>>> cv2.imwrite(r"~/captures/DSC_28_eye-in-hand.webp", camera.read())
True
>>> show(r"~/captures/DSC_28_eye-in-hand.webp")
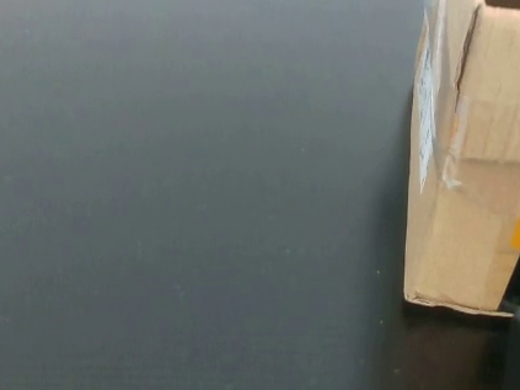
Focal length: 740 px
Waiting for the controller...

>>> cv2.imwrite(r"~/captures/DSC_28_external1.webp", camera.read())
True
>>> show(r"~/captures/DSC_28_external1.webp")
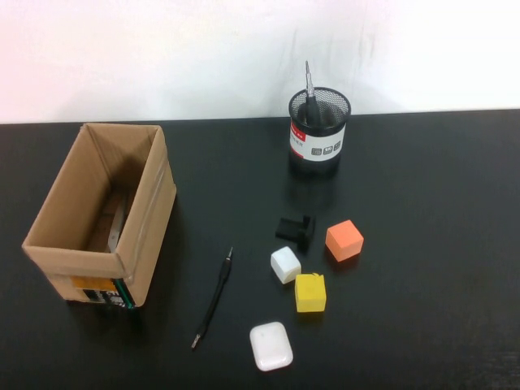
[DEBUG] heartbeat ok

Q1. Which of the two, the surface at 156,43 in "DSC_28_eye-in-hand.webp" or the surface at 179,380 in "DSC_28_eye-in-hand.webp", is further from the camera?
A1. Farther: the surface at 156,43 in "DSC_28_eye-in-hand.webp"

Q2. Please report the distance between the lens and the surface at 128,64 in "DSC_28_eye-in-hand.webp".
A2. Maybe 18.2 inches.

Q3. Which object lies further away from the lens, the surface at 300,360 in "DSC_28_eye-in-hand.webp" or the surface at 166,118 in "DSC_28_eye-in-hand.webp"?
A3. The farther one is the surface at 166,118 in "DSC_28_eye-in-hand.webp".

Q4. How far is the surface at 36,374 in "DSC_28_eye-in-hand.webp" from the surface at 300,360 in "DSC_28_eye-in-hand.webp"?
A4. Around 4.0 inches.

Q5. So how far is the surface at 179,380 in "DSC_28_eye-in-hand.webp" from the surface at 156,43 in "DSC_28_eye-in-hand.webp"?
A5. Somewhere around 10.3 inches.

